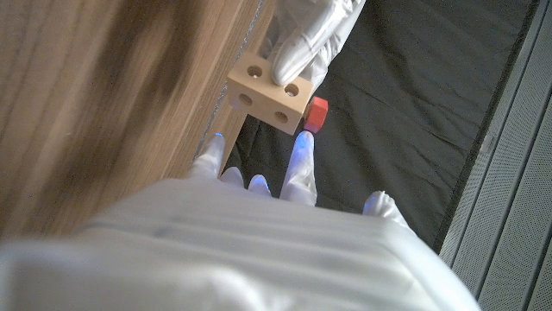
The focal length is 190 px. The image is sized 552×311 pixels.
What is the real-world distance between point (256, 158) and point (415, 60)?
2.177 ft

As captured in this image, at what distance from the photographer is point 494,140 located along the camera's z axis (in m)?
1.202

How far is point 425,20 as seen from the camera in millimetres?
706

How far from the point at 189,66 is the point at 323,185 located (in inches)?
21.40

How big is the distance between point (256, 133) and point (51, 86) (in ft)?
1.758

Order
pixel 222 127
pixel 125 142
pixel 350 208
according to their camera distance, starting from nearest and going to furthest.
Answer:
pixel 125 142 < pixel 222 127 < pixel 350 208

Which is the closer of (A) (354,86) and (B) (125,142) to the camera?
(B) (125,142)

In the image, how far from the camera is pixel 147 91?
21.9 centimetres

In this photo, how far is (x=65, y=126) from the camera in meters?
0.157

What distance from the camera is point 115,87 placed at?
182 millimetres

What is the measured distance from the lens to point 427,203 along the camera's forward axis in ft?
2.293

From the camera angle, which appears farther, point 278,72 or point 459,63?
point 459,63

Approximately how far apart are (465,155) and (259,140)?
75.1 cm

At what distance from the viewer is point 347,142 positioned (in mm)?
692

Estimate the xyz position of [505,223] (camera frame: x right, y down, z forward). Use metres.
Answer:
(1.348, 0.336, 1.152)

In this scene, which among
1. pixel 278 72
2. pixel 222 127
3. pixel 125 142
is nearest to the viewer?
pixel 278 72

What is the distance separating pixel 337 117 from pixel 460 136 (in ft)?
1.496

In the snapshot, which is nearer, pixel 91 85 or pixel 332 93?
pixel 91 85

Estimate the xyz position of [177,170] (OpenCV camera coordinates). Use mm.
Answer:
(-189, 15, 358)

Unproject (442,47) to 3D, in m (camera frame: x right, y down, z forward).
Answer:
(0.598, -0.388, 0.707)

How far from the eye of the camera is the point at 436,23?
707 mm

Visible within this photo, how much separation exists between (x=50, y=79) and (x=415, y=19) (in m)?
0.968

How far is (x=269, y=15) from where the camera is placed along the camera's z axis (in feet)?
1.574
